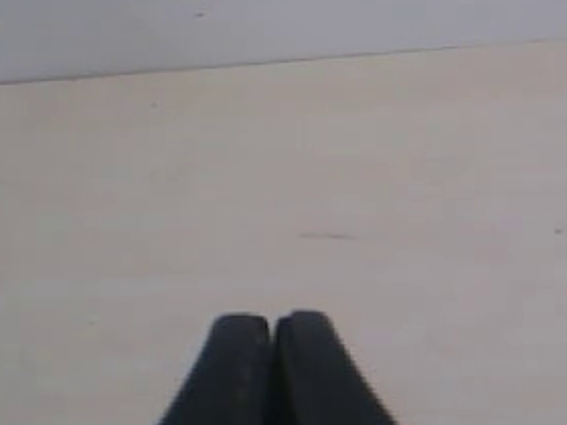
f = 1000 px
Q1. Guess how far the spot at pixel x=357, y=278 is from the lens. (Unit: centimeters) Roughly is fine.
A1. About 52 cm.

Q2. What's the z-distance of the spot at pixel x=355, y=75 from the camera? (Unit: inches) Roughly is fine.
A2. About 24 in.

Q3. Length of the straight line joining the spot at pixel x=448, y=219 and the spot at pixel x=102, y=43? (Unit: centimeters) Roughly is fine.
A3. About 25 cm.

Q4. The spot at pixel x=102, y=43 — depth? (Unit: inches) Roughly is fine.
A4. About 25 in.

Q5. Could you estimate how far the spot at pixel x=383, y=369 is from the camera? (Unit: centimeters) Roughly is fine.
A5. About 49 cm.

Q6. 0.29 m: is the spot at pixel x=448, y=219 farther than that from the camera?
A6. Yes.

